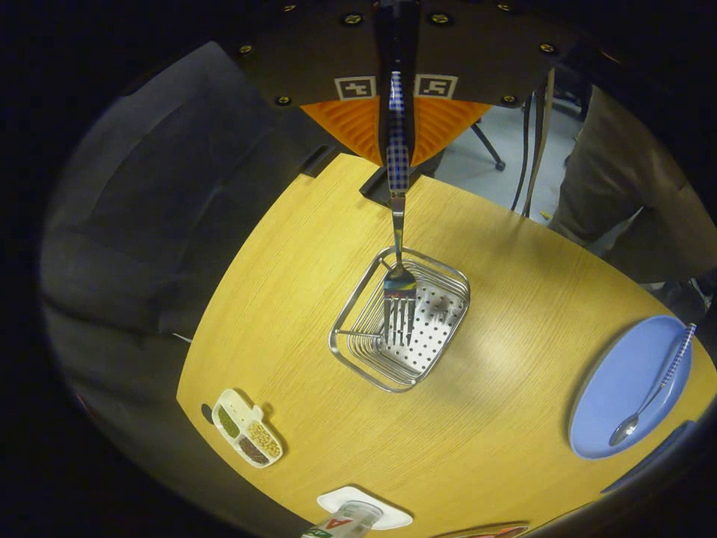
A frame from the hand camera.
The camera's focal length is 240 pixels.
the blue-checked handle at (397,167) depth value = 4.7 inches
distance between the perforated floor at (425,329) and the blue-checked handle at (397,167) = 7.6 inches
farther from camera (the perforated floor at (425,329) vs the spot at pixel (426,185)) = the spot at pixel (426,185)
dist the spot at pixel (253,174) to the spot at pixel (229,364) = 15.5 inches
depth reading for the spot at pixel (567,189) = 16.0 inches
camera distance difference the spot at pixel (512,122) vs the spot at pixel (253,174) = 25.1 inches
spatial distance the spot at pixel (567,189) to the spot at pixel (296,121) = 26.1 inches
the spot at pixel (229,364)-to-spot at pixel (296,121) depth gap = 2.8 inches
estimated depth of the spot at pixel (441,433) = 7.8 inches
